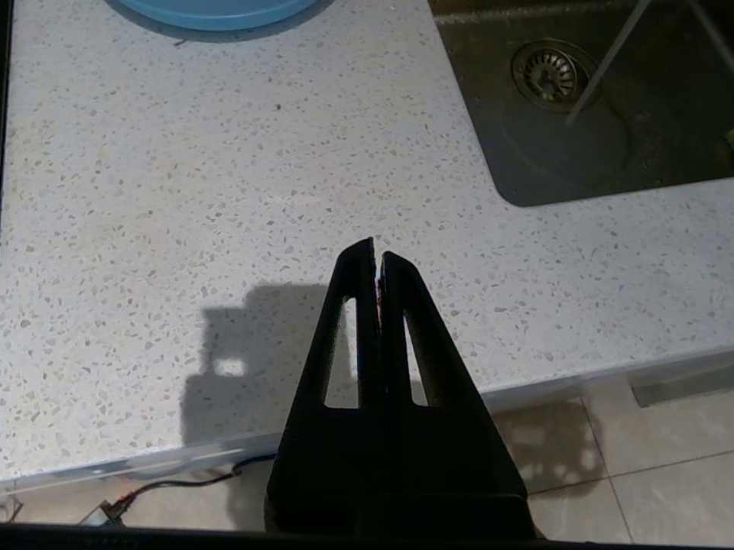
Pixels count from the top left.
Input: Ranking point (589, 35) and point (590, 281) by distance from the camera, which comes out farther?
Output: point (589, 35)
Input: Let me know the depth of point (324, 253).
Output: around 0.27 m
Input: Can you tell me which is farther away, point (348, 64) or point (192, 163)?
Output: point (348, 64)
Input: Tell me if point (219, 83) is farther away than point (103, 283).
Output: yes
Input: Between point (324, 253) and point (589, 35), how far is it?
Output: around 0.60 m
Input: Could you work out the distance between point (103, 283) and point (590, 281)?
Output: around 0.26 m
